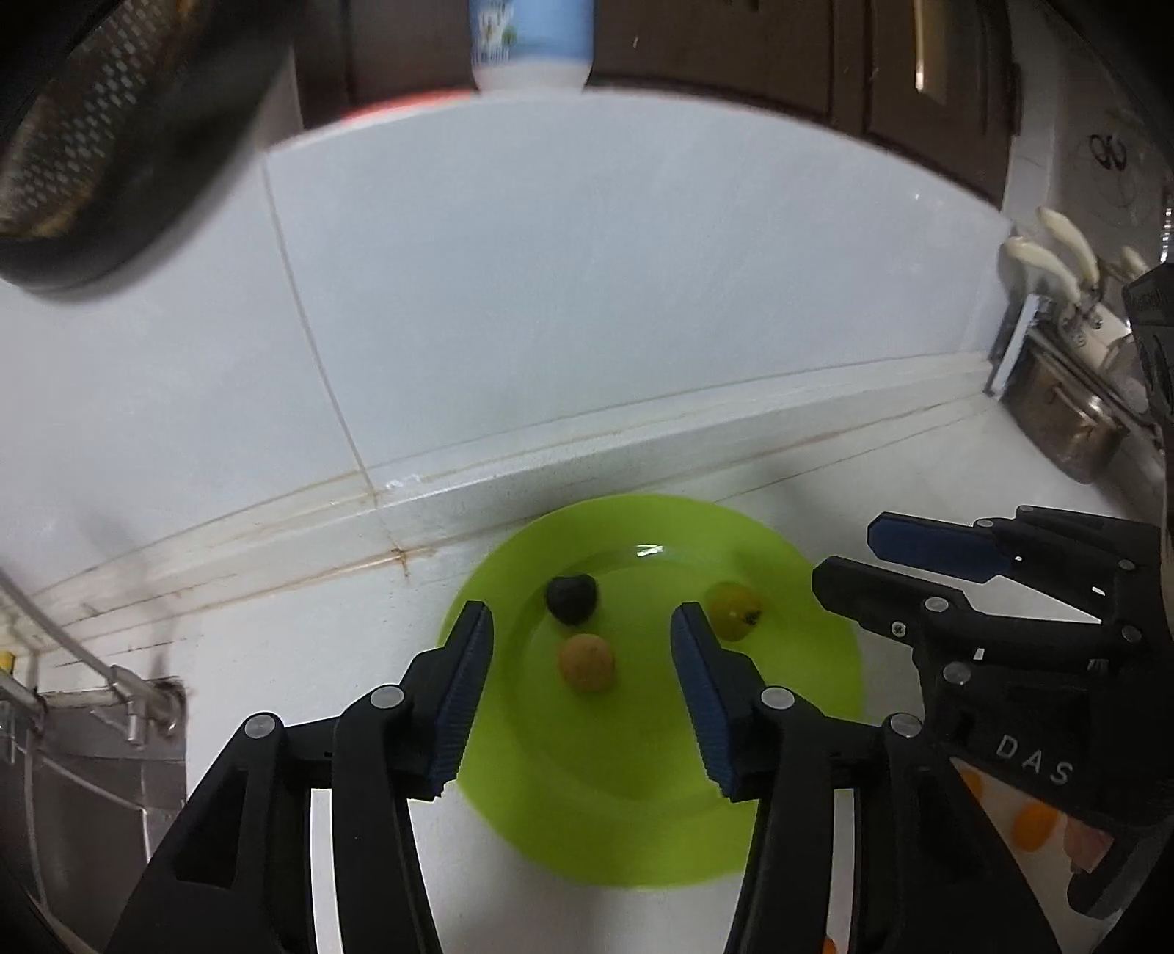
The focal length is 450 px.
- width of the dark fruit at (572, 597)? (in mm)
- Probably around 27 mm.
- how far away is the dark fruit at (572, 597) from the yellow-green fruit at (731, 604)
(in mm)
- It comes to 80 mm.
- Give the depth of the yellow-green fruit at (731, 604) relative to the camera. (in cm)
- About 21.1 cm.
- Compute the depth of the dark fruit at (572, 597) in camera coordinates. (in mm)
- It's 223 mm away.
